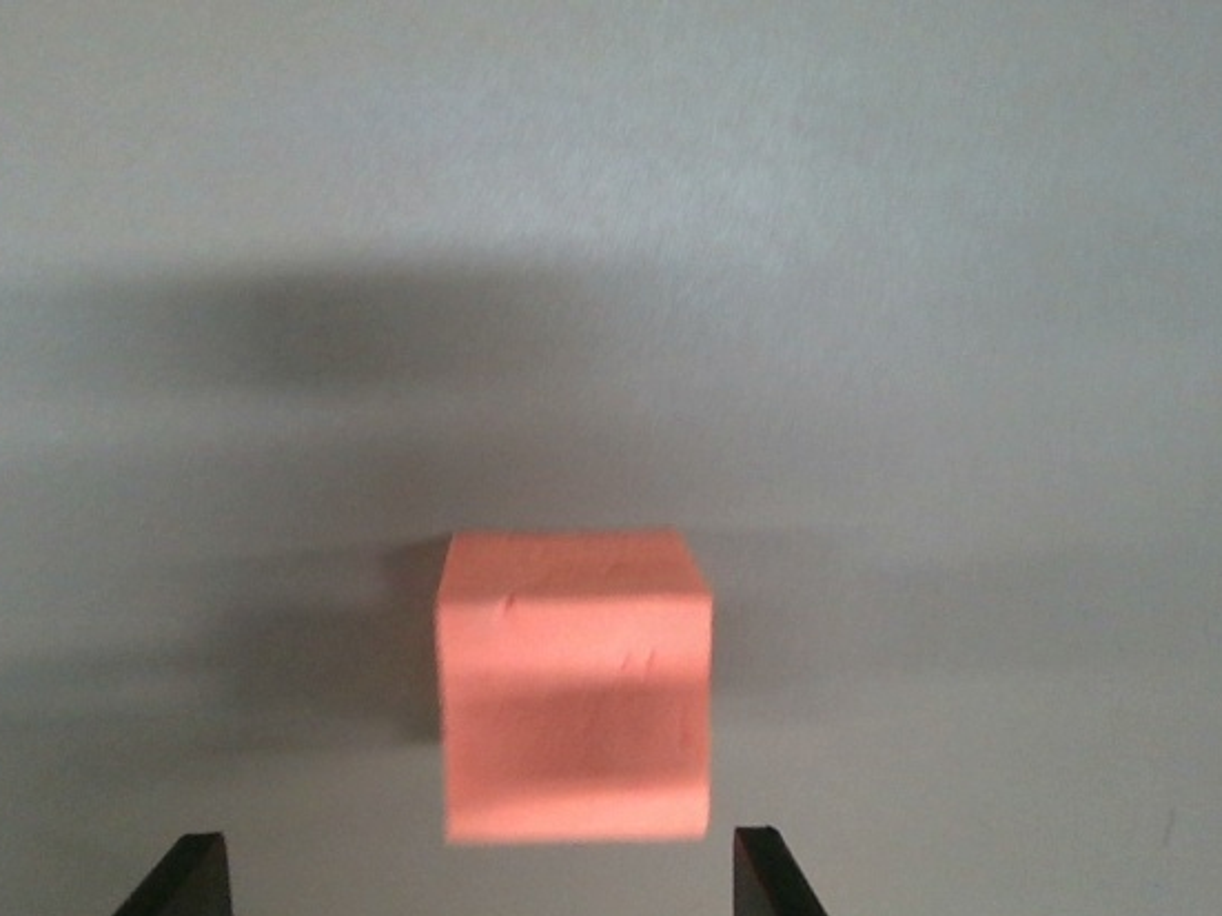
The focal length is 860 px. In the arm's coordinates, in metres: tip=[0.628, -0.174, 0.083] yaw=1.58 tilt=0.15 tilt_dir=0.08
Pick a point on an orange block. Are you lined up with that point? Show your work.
Orange block: at (575, 690)
Spot straight below the gripper: (490, 747)
Error right in the picture ≈ 0.020 m
Error up in the picture ≈ 0.014 m
Picture right, in the arm's axes = (cos(yaw), sin(yaw)) = (cos(1.58), sin(1.58)) = (-0.009, 1.000)
Picture up, in the arm's axes = (-sin(yaw), cos(yaw)) = (-1.000, -0.009)
Move = error right * picture right + error up * picture up = 0.020 * (-0.009, 1.000) + 0.014 * (-1.000, -0.009) = (-0.014, 0.020) m
Target = tip + move = (0.628, -0.174) + (-0.014, 0.020) = (0.614, -0.154) m
Length of the move = sqrt((-0.014)^2 + 0.020^2) = 0.024 m
Lined up (within 0.02 m)? 0.024 >= 0.02, so no
